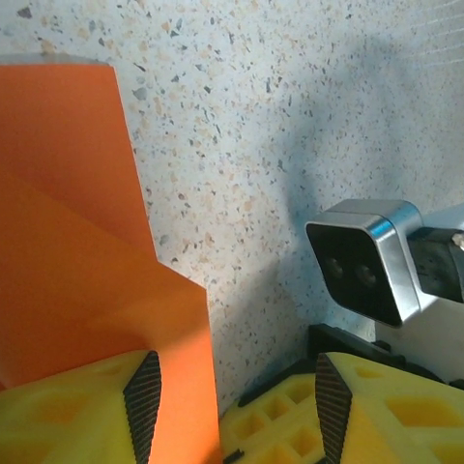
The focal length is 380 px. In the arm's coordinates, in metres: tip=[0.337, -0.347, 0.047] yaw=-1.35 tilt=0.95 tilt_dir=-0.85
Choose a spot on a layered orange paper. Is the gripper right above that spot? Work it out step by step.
Layered orange paper: pixel (46, 282)
Spot straight below the gripper: (186, 350)
Offset right in the picture ≈ -0.036 m
Offset up in the picture ≈ 0.024 m
Picture right, in the arm's axes = (cos(yaw), sin(yaw)) = (cos(-1.35), sin(-1.35)) = (0.219, -0.976)
Picture up, in the arm's axes = (-sin(yaw), cos(yaw)) = (0.976, 0.219)
Move = offset right × picture right + offset up × picture up = -0.036 × (0.219, -0.976) + 0.024 × (0.976, 0.219) = (0.016, 0.040) m
Goal = tip + move = (0.337, -0.347) + (0.016, 0.040) = (0.353, -0.307) m
Length of the move = √(0.016² + 0.040²) = 0.043 m
Lined up (within 0.02 m)? 0.043 ≥ 0.02, so no
